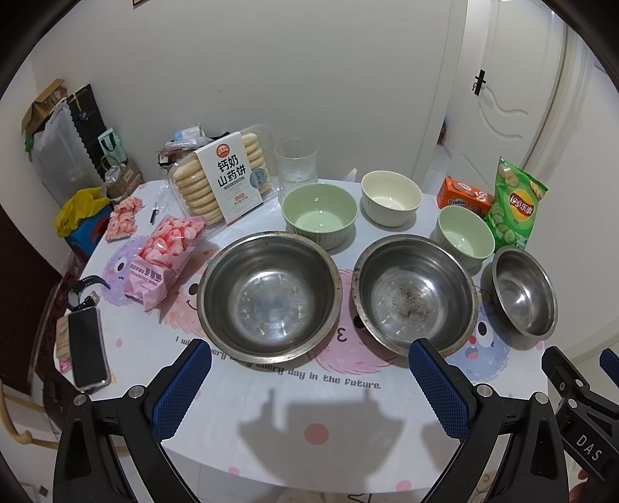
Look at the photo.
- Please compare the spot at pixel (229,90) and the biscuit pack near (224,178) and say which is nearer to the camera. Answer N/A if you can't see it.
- the biscuit pack near (224,178)
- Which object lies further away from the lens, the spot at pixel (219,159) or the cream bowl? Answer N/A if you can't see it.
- the cream bowl
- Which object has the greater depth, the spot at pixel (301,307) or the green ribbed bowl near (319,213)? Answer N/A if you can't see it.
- the green ribbed bowl near (319,213)
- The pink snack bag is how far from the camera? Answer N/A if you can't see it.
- 0.322 m
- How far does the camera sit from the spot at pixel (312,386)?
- 0.287 m
